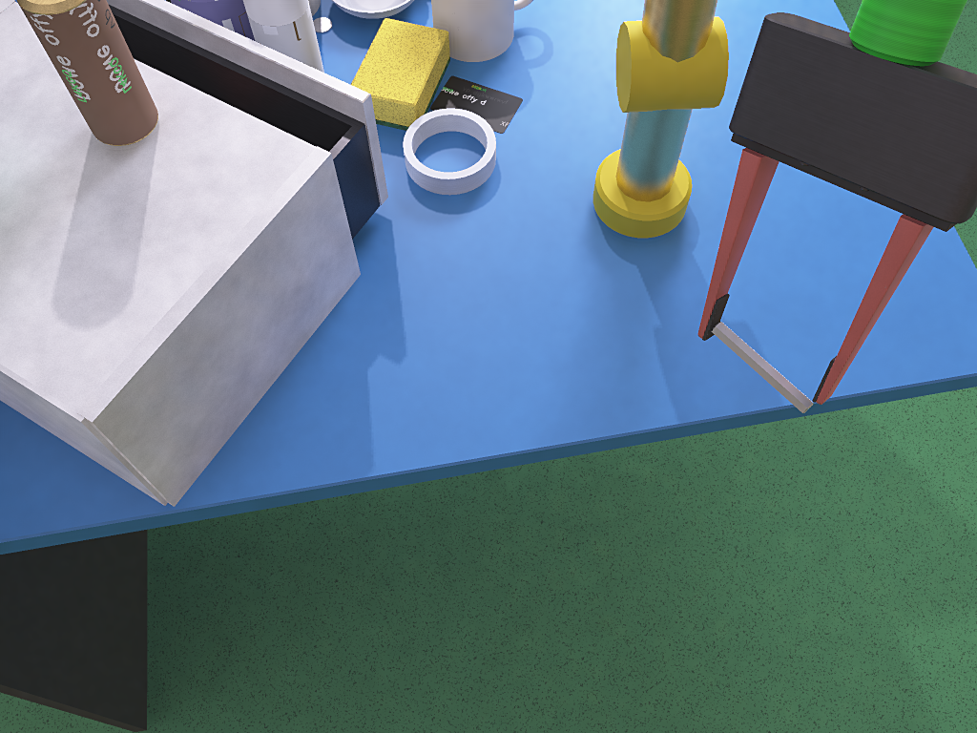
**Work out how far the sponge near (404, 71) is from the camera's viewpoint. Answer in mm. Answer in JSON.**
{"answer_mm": 911}

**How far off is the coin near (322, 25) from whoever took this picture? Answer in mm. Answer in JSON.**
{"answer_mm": 999}

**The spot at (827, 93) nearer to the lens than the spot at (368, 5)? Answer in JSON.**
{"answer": true}

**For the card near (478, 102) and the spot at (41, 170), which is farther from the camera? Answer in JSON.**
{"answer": "card near (478, 102)"}

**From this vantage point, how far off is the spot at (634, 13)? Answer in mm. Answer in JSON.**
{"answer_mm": 1007}

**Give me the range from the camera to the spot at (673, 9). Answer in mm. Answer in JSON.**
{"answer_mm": 655}

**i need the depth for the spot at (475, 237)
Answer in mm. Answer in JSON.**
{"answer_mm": 861}

